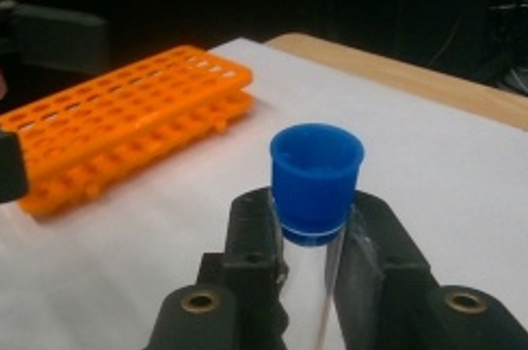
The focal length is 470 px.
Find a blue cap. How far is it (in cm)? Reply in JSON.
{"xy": [319, 154], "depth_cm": 7.2}
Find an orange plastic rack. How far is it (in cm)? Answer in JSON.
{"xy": [115, 124], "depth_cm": 39.8}
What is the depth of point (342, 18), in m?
1.634
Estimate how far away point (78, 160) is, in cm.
37.0
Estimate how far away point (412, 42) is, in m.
1.545
